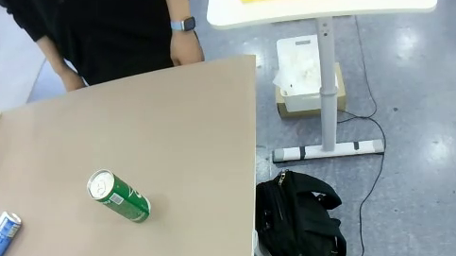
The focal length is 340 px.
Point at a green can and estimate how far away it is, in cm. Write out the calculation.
Pixel: (107, 188)
Edge pixels: (111, 209), (127, 183)
Span in the image = √((127 - 111)² + (209 - 183)²) = 31 px
Physical span ≈ 5.1 cm
Depth = focal length × physical span / span in the image = 340 × 5.1 / 31 = 55.9 cm
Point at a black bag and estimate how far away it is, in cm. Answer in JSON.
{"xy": [302, 237], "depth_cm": 106.0}
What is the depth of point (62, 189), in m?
0.743
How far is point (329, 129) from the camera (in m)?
1.311
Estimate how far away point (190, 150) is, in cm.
66.7
